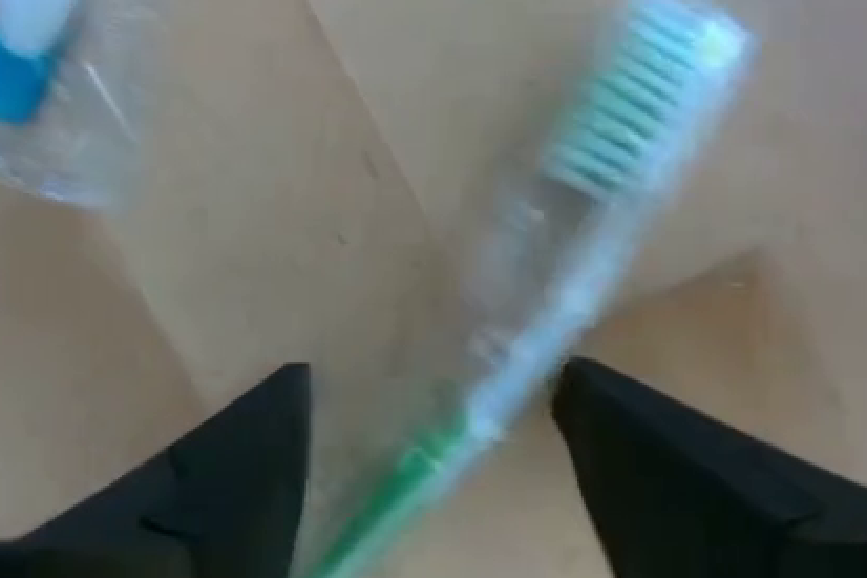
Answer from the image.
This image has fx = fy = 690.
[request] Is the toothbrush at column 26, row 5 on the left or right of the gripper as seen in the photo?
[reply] From what I can see, left.
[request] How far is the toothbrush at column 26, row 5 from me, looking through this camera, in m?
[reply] Roughly 0.097 m.
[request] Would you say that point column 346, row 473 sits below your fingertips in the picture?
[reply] Yes.
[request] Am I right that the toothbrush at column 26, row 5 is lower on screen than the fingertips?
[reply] No.
